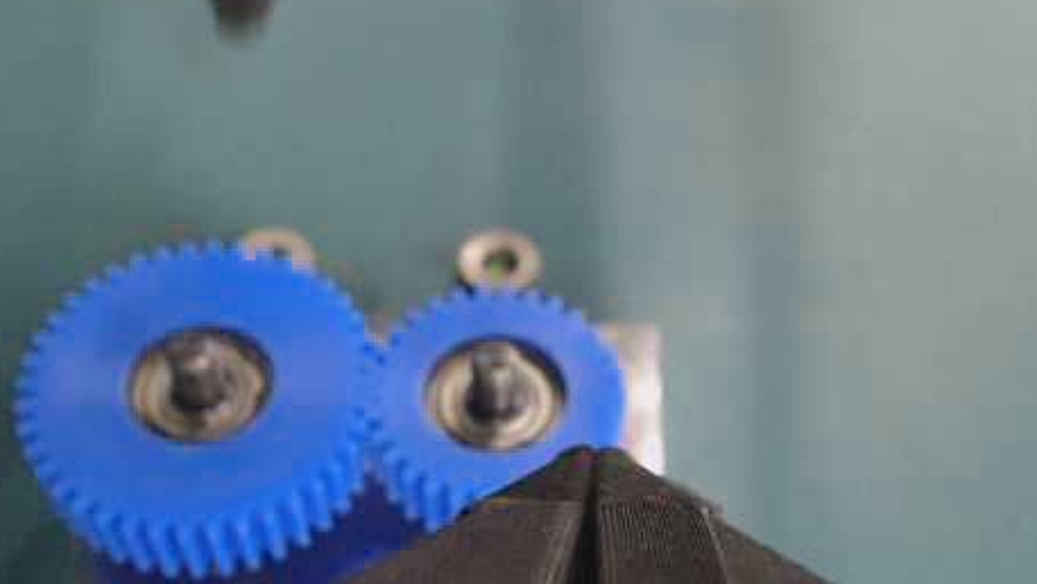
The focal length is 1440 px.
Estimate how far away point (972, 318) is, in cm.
46.0
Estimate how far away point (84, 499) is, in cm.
32.8
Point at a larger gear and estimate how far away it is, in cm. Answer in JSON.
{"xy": [189, 492], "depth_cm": 33.0}
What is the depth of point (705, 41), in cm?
51.4
